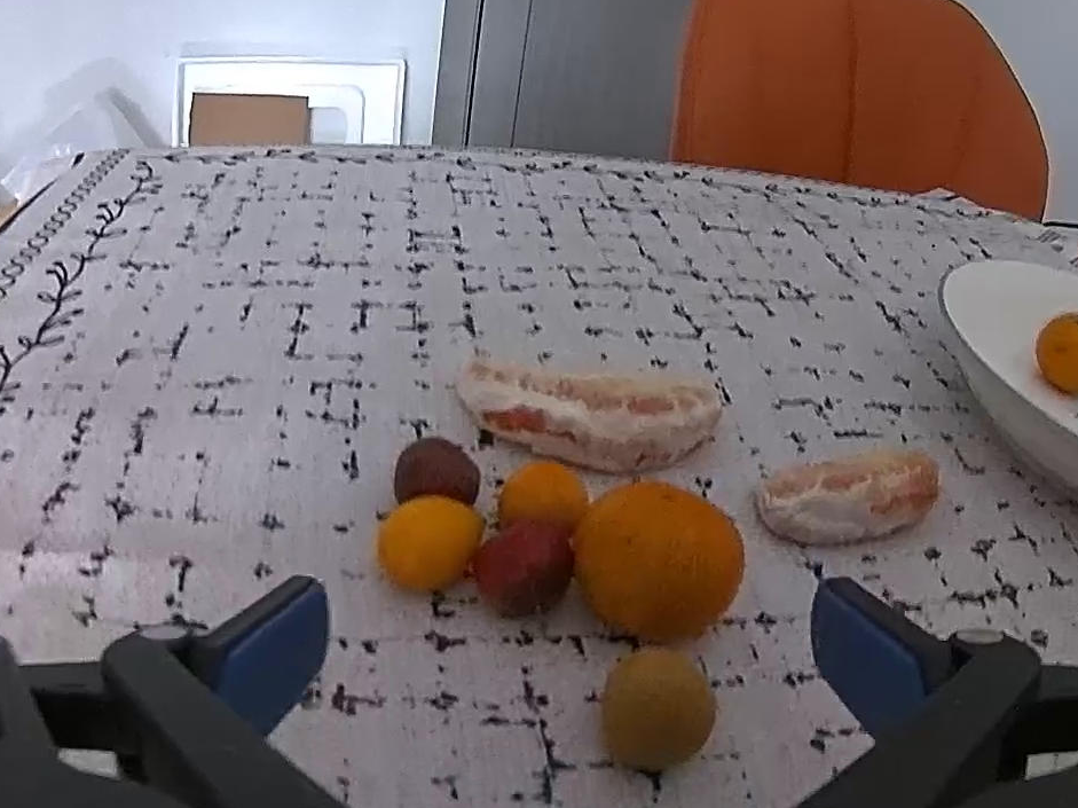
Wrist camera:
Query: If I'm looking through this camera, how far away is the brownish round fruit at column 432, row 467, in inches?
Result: 8.8 inches
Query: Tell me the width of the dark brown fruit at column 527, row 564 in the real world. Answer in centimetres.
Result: 2.5 centimetres
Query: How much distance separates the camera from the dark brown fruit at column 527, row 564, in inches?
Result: 7.8 inches
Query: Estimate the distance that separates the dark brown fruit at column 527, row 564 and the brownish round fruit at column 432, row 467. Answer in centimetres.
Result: 4.3 centimetres
